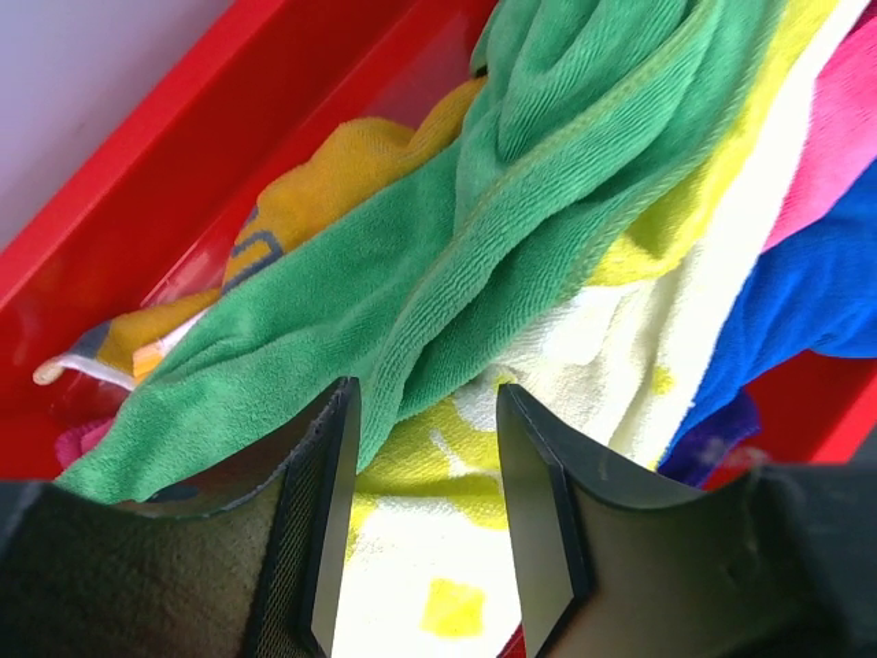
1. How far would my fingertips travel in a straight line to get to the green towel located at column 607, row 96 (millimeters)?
98 millimetres
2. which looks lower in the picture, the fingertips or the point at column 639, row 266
the fingertips
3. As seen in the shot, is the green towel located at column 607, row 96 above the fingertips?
yes
